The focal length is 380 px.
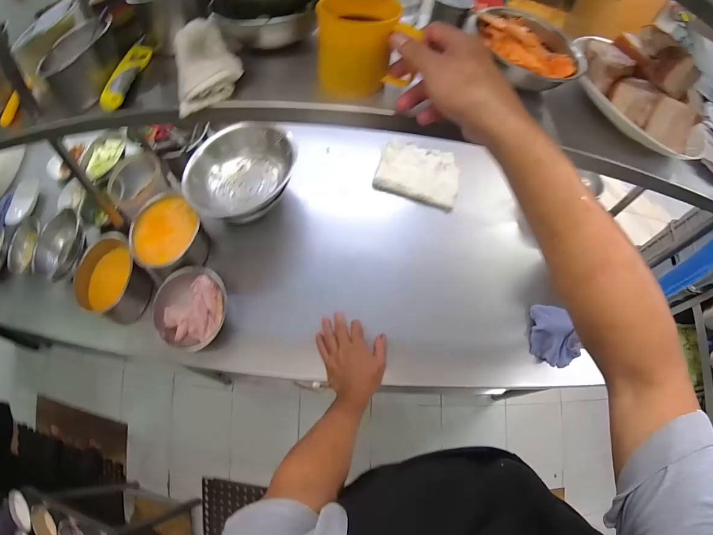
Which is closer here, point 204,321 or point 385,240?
point 204,321

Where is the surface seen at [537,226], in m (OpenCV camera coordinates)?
(0.152, -0.037, 0.290)

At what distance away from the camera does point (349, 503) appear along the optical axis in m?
0.331

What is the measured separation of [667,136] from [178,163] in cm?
104.7

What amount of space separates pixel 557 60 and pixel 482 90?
233mm

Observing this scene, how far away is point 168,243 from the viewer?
0.710m

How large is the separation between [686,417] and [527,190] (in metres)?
0.231

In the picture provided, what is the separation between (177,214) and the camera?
0.736m

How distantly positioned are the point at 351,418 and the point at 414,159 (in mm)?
649

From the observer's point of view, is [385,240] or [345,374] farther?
[385,240]

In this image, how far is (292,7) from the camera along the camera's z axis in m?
0.352

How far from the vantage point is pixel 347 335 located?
2.398ft

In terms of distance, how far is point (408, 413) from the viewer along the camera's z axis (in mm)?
1499

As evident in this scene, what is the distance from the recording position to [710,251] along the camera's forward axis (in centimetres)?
47.1

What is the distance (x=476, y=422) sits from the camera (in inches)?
62.29

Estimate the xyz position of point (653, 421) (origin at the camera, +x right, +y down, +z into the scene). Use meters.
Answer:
(0.226, 0.120, 0.204)

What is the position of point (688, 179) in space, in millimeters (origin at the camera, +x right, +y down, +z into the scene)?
(514, -157, 409)

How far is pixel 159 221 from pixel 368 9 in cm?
63.2

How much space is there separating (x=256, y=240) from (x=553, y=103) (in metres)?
0.676

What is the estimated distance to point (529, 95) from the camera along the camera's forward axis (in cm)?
42.4
